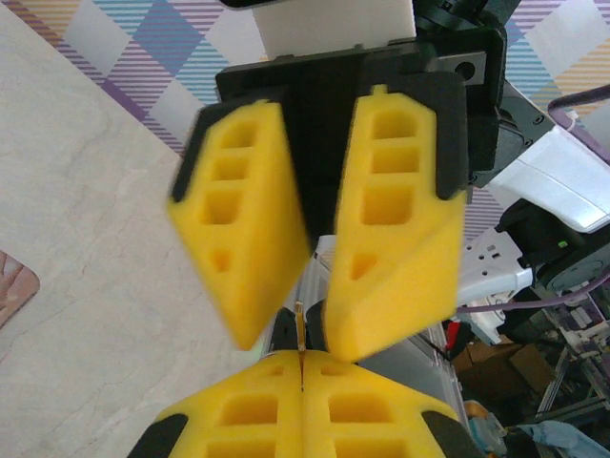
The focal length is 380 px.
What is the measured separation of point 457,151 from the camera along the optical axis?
0.260 feet

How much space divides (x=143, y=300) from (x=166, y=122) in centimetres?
38.5

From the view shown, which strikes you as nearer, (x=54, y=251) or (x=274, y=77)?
(x=274, y=77)

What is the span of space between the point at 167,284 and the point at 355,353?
43.6cm

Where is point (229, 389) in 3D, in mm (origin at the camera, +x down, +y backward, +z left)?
(30, -71, 13)

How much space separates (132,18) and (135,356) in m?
0.531

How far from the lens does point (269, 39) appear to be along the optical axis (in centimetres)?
13.2

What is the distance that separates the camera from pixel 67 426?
30.8 centimetres

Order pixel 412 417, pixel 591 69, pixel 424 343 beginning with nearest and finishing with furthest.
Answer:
pixel 412 417
pixel 591 69
pixel 424 343

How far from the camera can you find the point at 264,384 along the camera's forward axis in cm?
7.3

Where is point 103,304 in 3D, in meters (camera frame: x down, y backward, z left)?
(0.079, -0.392, 0.207)

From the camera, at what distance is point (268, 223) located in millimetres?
88

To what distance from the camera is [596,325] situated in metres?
3.075

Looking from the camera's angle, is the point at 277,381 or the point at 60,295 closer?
the point at 277,381

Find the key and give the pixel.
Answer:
(300, 329)

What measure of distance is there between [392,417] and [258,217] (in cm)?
4.7

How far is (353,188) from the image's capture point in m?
0.080

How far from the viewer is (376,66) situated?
0.103 m
